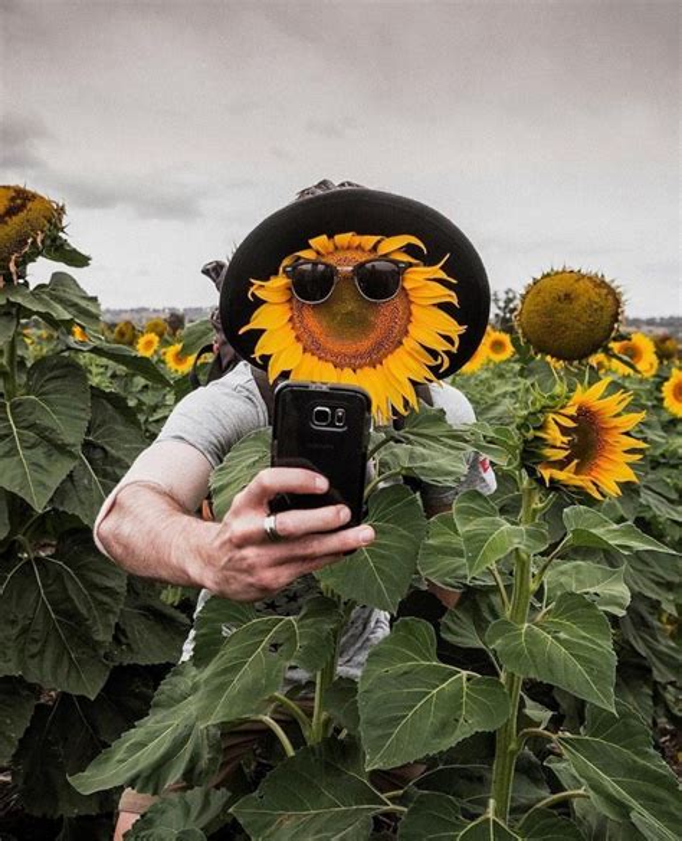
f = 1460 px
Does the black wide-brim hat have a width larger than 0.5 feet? Yes
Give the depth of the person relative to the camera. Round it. Close to 6 feet.
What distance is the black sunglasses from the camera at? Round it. That's 6 feet.
